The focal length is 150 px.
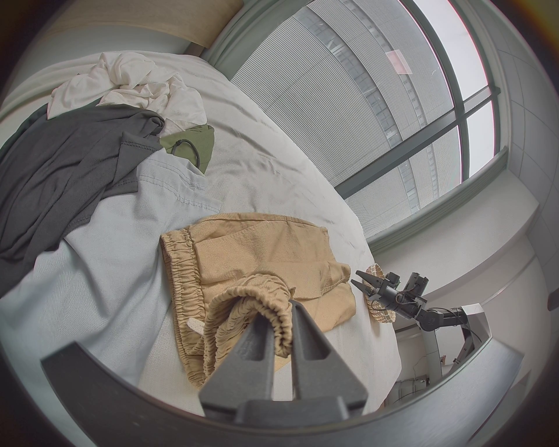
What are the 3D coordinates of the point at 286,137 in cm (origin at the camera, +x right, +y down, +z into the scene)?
(4.2, -57.9, 91.9)

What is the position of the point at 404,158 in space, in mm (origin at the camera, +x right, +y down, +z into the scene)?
(1120, -593, 1045)

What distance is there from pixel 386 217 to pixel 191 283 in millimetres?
1985

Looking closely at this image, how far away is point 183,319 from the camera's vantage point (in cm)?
11.3

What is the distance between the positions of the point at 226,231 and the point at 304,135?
1.183 metres

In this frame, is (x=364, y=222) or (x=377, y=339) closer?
(x=377, y=339)

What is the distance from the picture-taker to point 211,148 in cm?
27.1

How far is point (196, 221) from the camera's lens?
182 millimetres

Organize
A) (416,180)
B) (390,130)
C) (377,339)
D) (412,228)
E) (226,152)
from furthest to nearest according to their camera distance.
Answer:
(412,228)
(416,180)
(390,130)
(377,339)
(226,152)

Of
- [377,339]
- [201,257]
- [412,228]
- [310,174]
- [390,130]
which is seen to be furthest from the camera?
[412,228]

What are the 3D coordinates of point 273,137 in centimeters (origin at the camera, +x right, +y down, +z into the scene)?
(-3.1, -41.6, 65.8)

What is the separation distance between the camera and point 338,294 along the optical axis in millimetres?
356

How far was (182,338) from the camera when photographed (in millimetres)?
107

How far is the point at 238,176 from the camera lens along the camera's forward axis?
311 millimetres

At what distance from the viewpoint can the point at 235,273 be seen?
18.0 centimetres

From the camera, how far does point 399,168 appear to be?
115.4 centimetres

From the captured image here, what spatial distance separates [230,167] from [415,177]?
1794 mm

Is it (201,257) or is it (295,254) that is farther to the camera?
(295,254)

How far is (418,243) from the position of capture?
1.484m

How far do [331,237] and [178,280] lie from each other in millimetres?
518

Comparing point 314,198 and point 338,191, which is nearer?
point 314,198

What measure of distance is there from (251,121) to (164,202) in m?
0.580

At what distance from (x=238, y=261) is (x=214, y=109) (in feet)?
1.501
